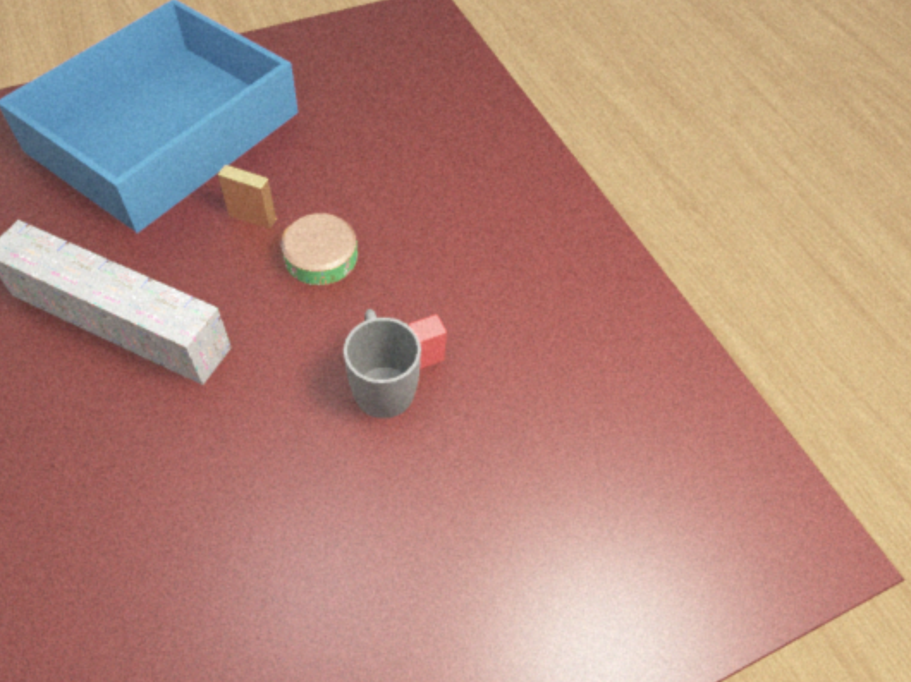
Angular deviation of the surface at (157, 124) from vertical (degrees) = 90 degrees
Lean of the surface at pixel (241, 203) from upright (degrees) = 0 degrees
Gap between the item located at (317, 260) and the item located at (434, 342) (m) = 0.12 meters
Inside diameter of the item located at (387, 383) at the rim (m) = 0.07 meters
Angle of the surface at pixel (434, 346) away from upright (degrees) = 1 degree
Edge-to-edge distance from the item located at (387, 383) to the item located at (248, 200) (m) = 0.20 meters
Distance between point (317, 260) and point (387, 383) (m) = 0.21 meters
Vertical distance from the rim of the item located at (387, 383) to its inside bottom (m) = 0.08 meters
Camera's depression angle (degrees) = 57 degrees
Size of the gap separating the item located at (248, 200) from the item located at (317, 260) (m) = 0.04 meters
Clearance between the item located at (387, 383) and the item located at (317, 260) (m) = 0.09 meters
